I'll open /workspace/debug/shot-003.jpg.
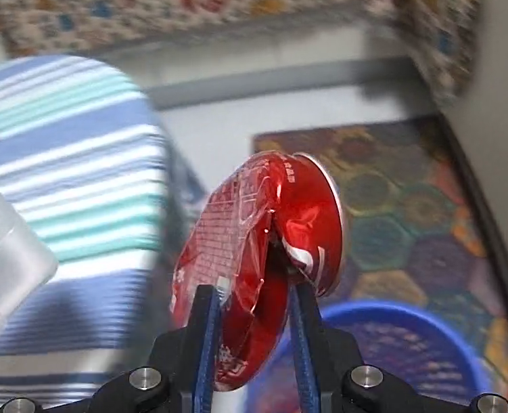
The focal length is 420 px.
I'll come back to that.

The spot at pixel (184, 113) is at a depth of 1.12 m.
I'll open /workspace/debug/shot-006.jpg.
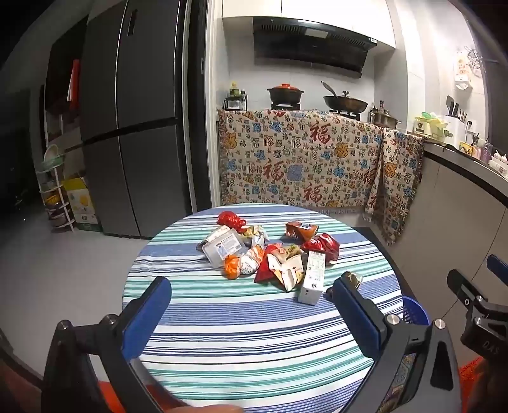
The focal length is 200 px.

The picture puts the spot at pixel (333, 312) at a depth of 0.32 m.
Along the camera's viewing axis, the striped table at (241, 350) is 0.26 m out.
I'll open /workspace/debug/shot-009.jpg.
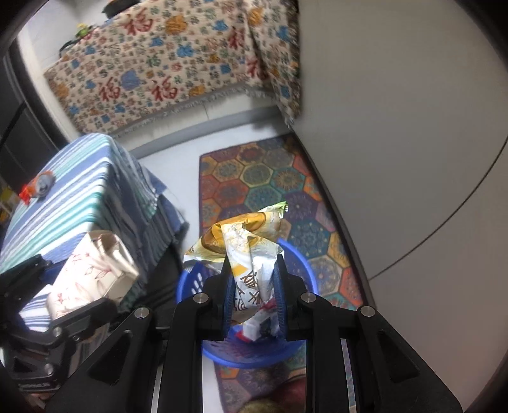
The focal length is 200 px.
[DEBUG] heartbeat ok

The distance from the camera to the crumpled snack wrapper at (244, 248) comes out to 0.10 m.
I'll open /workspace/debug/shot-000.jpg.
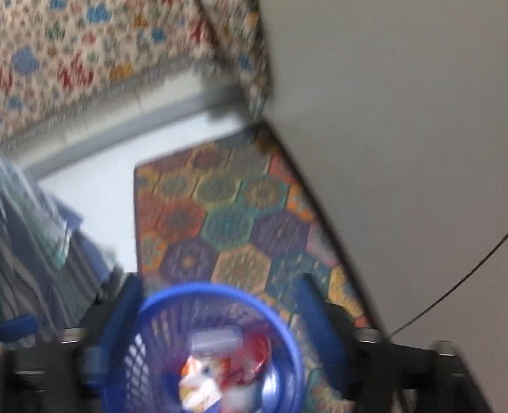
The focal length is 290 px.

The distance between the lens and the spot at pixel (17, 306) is 0.24 m.
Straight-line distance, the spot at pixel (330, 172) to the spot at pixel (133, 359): 0.43 m.
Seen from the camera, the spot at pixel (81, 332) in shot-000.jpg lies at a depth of 0.07 m.
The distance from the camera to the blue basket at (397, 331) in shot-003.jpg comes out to 0.45 m.
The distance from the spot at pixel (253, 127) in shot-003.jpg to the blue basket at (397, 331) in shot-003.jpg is 0.71 m.
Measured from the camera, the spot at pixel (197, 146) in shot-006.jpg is 0.93 m away.
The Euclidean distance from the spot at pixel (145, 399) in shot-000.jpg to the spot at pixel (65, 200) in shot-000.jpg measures 0.76 m.
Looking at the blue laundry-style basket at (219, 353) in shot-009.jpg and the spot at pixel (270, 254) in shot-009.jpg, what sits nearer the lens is the spot at pixel (270, 254) in shot-009.jpg.
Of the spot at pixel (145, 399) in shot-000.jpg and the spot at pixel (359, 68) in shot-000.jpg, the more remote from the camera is the spot at pixel (145, 399) in shot-000.jpg.
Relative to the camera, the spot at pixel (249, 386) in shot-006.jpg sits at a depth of 0.20 m.
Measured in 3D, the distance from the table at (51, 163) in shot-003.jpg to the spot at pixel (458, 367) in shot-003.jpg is 0.45 m.
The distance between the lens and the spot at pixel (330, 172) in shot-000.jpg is 0.48 m.
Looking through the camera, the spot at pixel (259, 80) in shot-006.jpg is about 1.24 m away.
